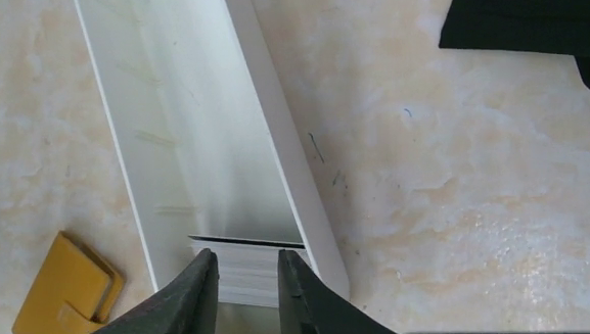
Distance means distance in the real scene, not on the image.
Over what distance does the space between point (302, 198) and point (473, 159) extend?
0.117m

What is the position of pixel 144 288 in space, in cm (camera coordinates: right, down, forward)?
(-12.4, 10.0, 35.0)

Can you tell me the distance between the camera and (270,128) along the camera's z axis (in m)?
0.248

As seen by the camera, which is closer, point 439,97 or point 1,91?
point 439,97

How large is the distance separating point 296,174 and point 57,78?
26.7 centimetres

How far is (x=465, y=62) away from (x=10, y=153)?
40.0cm

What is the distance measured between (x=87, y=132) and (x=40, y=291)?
144 mm

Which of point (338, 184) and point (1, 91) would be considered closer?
point (338, 184)

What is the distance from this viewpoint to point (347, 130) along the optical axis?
12.46 inches

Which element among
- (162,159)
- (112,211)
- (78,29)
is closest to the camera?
(162,159)

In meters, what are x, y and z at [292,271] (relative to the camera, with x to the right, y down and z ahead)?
(-0.001, 0.028, 0.118)

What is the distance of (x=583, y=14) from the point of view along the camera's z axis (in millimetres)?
256

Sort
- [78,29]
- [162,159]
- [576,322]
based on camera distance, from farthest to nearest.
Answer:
[78,29] → [162,159] → [576,322]

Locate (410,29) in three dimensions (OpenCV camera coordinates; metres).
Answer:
(0.077, -0.093, 0.312)

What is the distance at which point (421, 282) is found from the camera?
293 mm

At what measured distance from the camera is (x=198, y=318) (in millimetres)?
95

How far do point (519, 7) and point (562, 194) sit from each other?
0.374 feet

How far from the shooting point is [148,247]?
0.262 meters

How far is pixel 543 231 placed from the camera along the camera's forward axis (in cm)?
27.7

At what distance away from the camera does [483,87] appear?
0.295 meters

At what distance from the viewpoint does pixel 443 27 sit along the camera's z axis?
0.302m

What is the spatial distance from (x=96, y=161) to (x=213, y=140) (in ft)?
0.375

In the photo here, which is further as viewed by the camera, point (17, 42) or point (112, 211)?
point (17, 42)
